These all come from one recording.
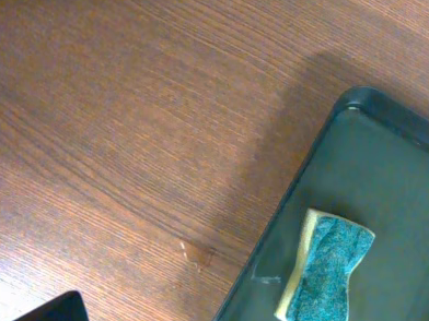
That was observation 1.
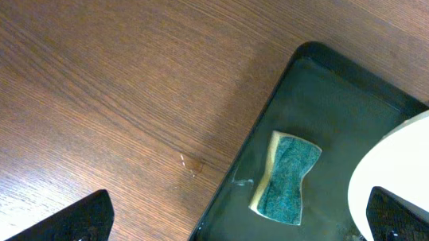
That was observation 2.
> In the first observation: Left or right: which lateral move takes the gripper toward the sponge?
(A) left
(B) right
B
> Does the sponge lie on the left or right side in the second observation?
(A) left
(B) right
B
